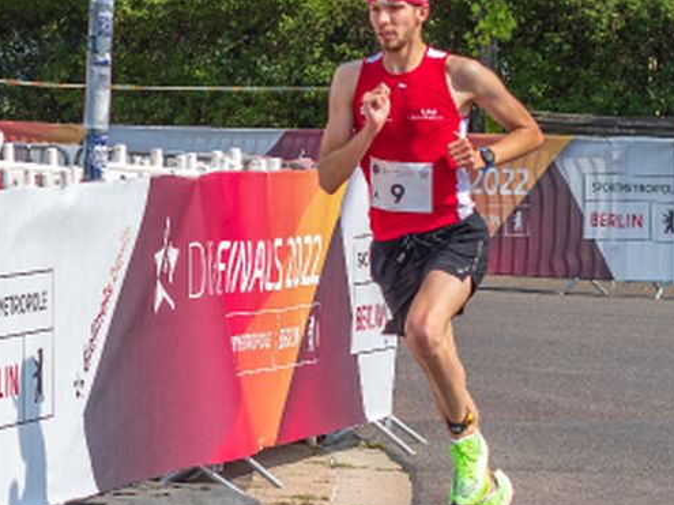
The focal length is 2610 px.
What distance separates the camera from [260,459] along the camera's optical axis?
473 inches

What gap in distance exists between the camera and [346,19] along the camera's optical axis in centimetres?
3764

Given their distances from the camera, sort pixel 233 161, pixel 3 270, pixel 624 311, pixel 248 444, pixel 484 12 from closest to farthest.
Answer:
pixel 3 270
pixel 248 444
pixel 233 161
pixel 624 311
pixel 484 12

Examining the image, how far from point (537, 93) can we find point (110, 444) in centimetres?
2665

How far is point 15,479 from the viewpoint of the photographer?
9.49 metres

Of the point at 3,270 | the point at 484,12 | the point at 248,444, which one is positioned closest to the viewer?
the point at 3,270

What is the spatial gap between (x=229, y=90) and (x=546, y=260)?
15143 mm

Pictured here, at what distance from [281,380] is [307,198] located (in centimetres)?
85

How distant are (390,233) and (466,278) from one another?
33 centimetres

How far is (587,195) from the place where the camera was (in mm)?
23180

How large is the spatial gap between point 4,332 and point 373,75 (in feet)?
5.38

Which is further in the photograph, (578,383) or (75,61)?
(75,61)

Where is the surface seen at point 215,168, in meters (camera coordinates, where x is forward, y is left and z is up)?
(13.44, 0.62, 0.44)

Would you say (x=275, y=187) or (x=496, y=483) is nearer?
(x=496, y=483)

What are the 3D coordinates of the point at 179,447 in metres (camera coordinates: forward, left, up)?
(10.53, 0.64, -0.79)

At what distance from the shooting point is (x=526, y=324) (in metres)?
19.3

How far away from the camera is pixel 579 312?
67.4 feet

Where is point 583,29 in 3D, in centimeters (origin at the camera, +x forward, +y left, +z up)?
(3633, -341, 309)

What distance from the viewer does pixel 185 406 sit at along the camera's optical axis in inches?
416

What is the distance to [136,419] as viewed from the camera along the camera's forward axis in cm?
1026

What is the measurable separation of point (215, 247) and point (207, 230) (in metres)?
0.13

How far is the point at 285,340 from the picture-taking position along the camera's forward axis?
11.5 metres

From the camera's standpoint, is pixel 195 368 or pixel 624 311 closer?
pixel 195 368
